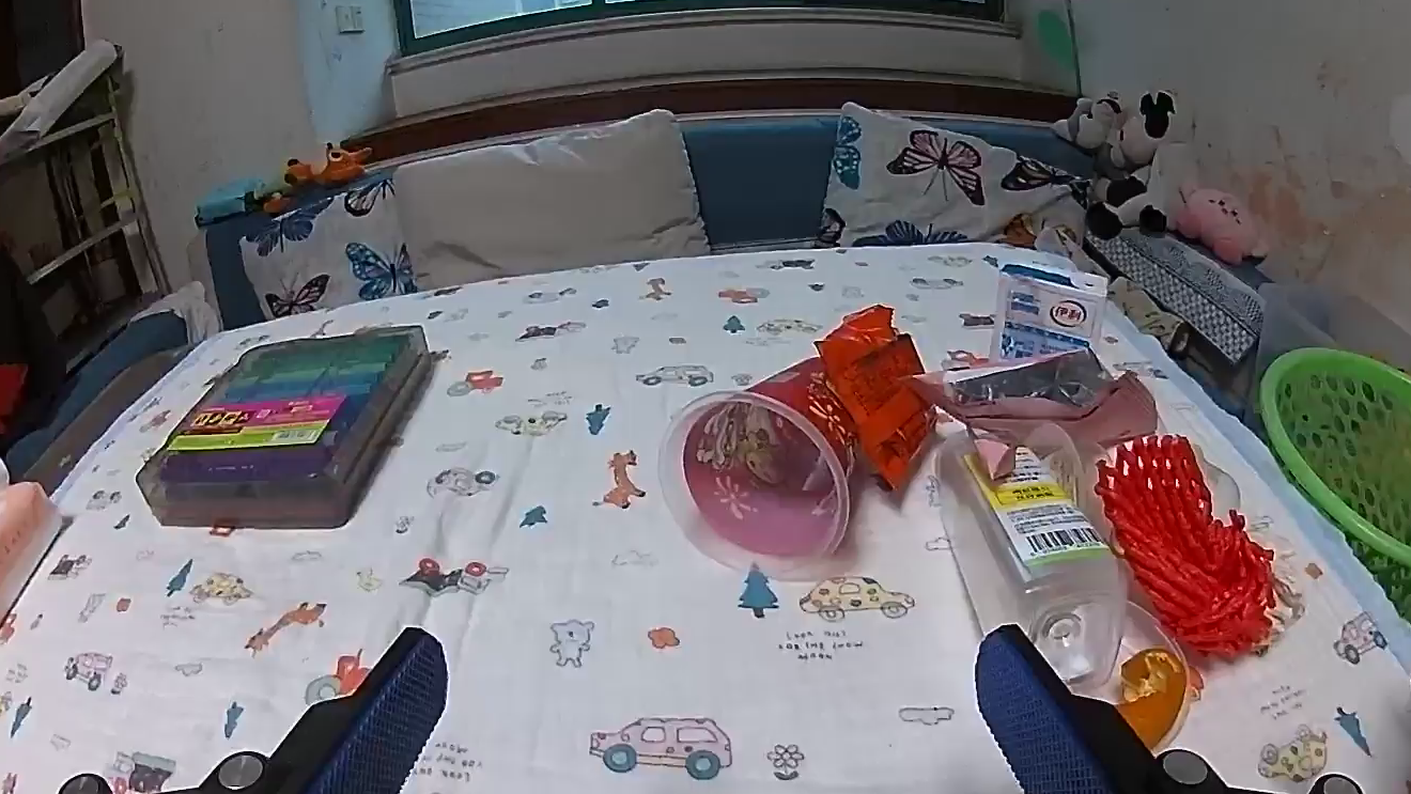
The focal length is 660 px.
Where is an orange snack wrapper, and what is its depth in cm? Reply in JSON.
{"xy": [870, 364], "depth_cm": 33.2}
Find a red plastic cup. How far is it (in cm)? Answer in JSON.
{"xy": [758, 466], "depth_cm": 33.8}
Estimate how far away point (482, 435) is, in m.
0.43
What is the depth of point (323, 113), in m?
1.31
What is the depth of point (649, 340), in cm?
51.9
